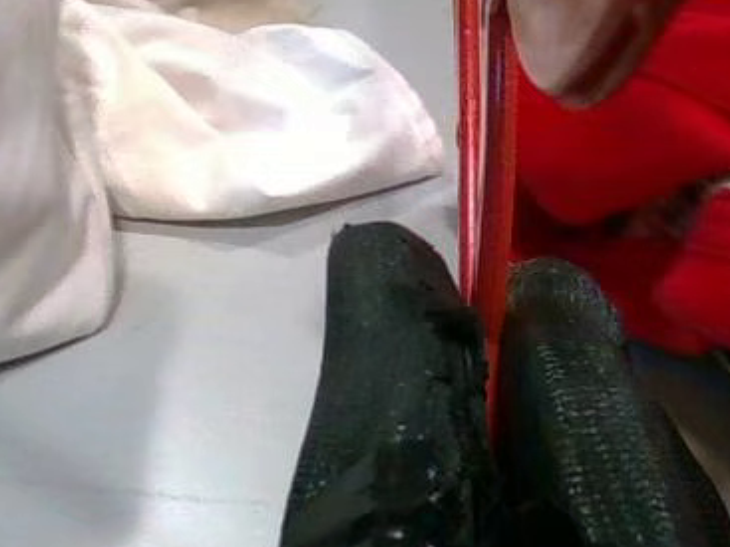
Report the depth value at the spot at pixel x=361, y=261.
8.3 centimetres
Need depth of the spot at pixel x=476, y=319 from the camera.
7.6 centimetres
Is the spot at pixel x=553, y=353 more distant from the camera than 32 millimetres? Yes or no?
Yes
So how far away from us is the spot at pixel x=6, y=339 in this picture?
21.8 centimetres
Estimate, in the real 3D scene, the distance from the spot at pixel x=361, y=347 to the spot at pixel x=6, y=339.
17.6 centimetres
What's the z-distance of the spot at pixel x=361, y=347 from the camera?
7.0 centimetres
